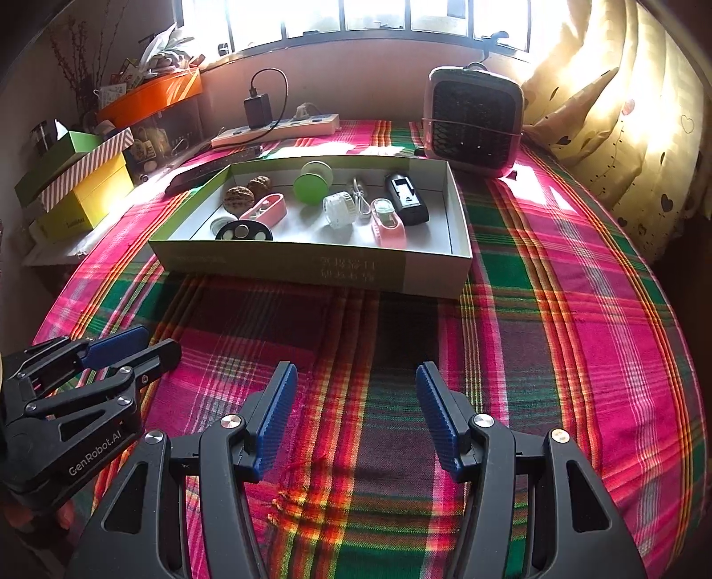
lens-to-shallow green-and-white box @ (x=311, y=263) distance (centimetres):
16.5
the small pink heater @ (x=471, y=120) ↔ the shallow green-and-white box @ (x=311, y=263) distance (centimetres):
24.6
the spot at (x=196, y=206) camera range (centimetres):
22.8
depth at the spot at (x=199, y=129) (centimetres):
52.9
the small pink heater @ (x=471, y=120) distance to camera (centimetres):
23.6
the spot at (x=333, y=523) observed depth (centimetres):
9.2
